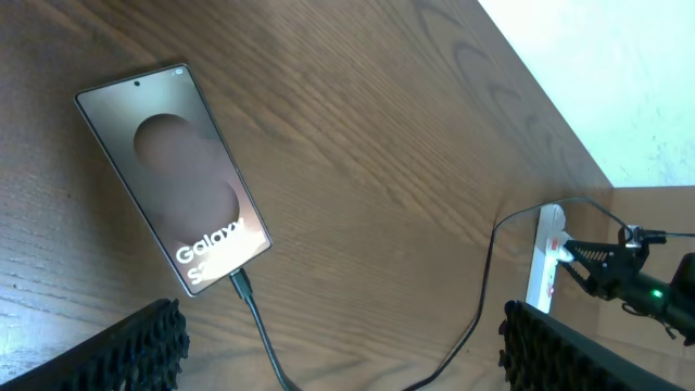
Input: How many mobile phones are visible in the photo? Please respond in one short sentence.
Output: There is one mobile phone visible.
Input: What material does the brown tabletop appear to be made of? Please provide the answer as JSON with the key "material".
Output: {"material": "wood"}
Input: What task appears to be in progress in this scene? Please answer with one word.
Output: Charging
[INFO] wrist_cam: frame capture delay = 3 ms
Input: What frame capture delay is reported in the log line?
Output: 3 ms
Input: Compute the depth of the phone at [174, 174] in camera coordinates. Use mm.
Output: 259 millimeters
